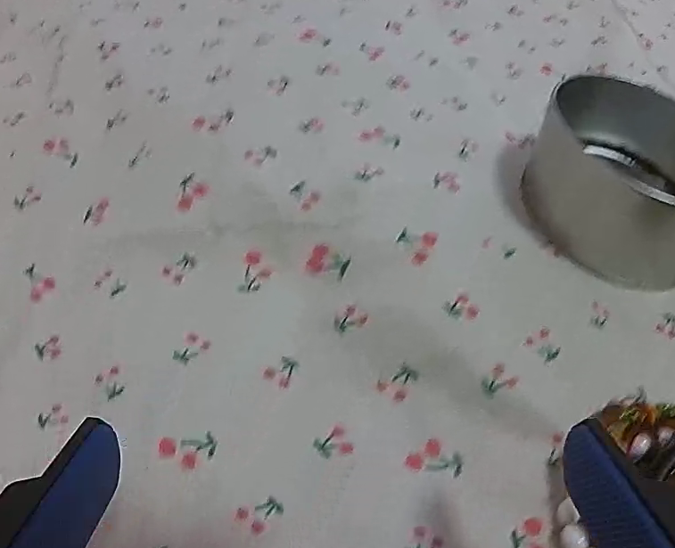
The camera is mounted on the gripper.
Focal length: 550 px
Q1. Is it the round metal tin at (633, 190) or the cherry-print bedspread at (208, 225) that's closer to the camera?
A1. The round metal tin

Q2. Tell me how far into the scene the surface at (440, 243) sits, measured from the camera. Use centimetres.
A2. 21.6 cm

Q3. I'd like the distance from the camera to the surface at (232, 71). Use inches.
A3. 10.8 in

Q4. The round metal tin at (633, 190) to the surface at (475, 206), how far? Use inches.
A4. 2.7 in

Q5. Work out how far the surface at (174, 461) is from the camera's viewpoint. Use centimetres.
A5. 15.9 cm

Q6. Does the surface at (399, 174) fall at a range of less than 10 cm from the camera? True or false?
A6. False

